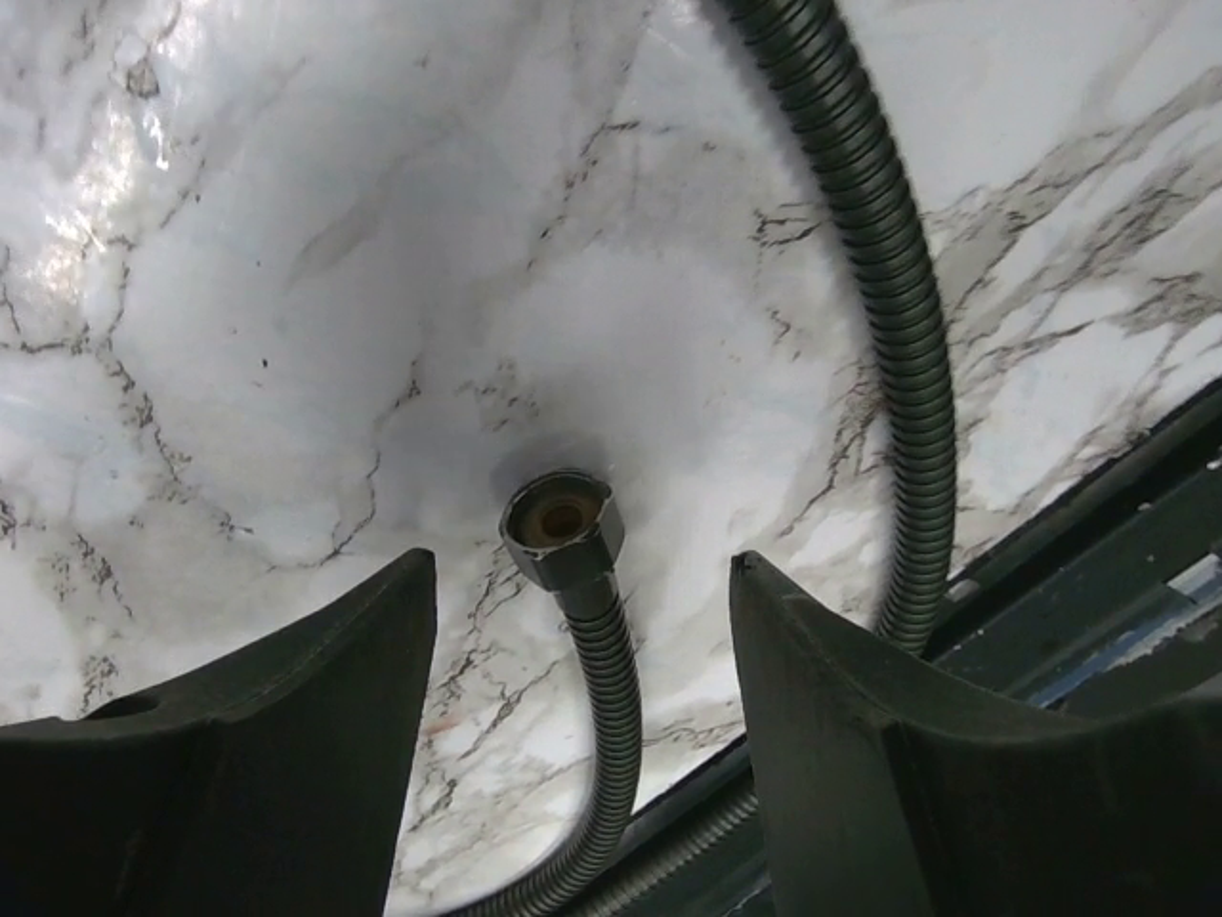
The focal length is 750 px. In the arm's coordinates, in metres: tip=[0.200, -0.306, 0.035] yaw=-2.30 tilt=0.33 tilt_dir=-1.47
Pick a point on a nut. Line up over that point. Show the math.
Nut: pixel (562, 524)
Going straight down, the gripper lands at: (584, 561)
Error right in the image ~ -0.003 m
Error up in the image ~ 0.003 m
Image right, in the arm's axes = (cos(yaw), sin(yaw)) = (cos(-2.30), sin(-2.30)) = (-0.666, -0.746)
Image up, in the arm's axes = (-sin(yaw), cos(yaw)) = (0.746, -0.666)
Move = error right * image right + error up * image up = -0.003 * (-0.666, -0.746) + 0.003 * (0.746, -0.666) = (0.004, 0.000) m
Target = tip + move = (0.200, -0.306) + (0.004, 0.000) = (0.204, -0.306) m
Distance to move = sqrt(0.004**2 + 0.000**2) = 0.004 m
Lined up to begin with (within 0.02 m)? 0.004 < 0.02, so yes
